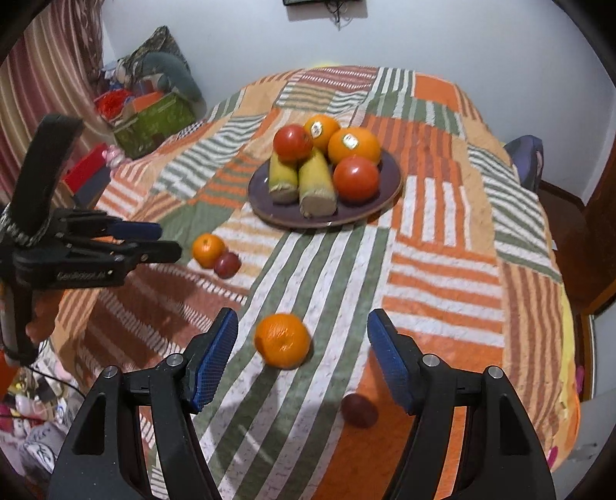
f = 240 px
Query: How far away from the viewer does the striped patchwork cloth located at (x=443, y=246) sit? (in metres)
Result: 0.204 m
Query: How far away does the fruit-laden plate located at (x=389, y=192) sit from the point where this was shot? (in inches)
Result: 9.4 in
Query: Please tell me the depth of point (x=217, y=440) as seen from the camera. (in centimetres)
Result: 11.1 cm
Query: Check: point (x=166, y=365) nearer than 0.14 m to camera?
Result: yes
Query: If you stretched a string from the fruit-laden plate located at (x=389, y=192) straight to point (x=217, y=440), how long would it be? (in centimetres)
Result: 27.0 cm
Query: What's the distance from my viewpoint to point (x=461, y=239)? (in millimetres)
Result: 204 mm
